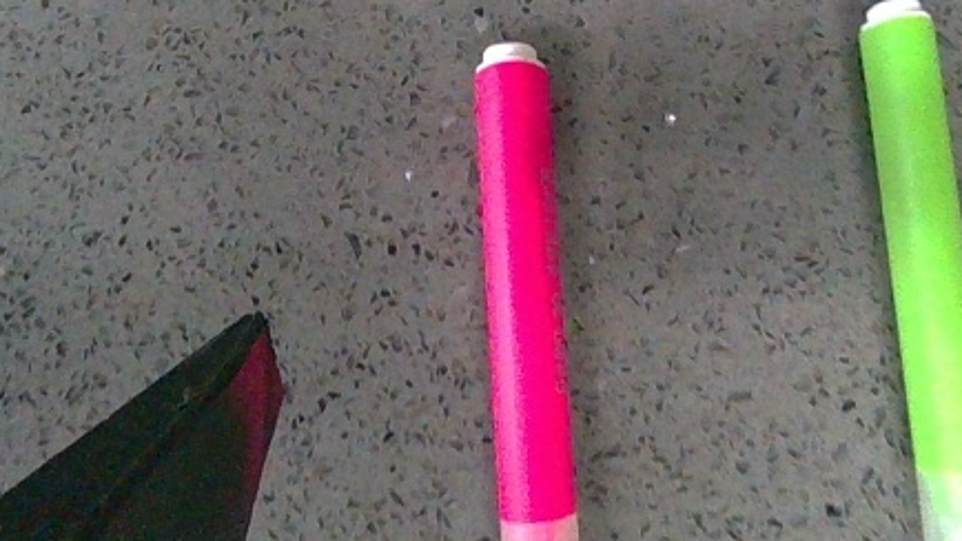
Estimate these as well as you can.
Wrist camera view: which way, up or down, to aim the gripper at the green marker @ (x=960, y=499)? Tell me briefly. Down from the camera's view.
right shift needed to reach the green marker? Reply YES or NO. YES
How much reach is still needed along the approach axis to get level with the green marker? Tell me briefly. Looks like 1.3 inches.
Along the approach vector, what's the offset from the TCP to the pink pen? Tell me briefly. Roughly 2.4 inches ahead of the tips.
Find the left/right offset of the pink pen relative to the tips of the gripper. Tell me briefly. 0.6 inches to the left, more or less.
